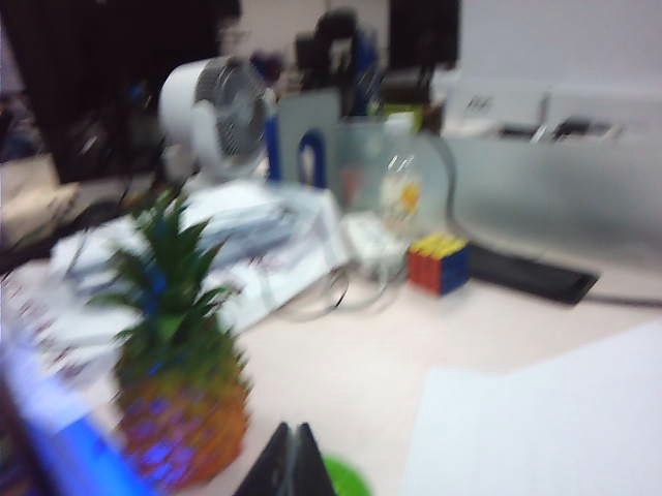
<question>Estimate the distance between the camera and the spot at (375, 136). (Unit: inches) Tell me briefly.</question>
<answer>I'd say 34 inches.</answer>
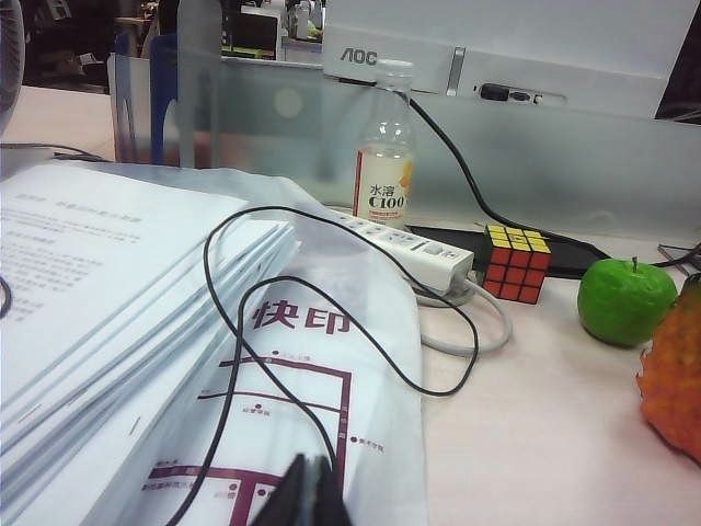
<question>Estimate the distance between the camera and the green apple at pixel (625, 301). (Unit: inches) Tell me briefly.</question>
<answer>I'd say 17 inches.</answer>
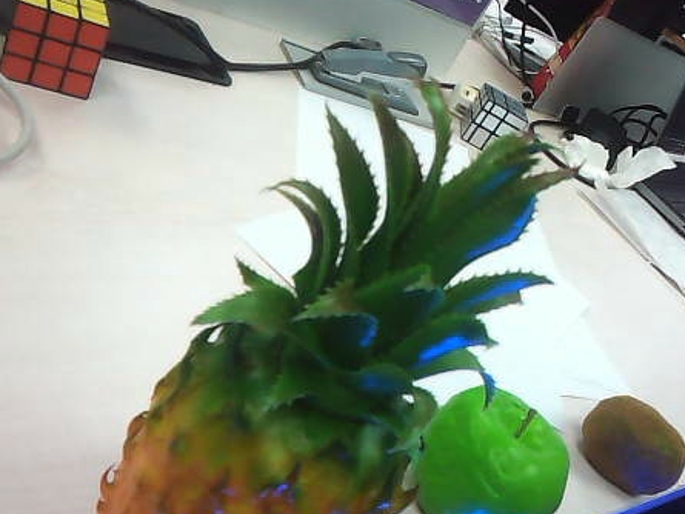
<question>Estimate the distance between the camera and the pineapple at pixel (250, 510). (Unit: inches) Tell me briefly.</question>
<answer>I'd say 8 inches.</answer>
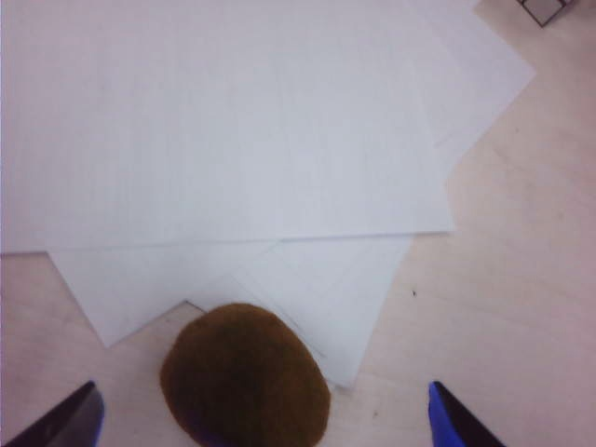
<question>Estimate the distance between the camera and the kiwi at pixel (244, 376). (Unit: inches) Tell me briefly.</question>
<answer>I'd say 6 inches.</answer>
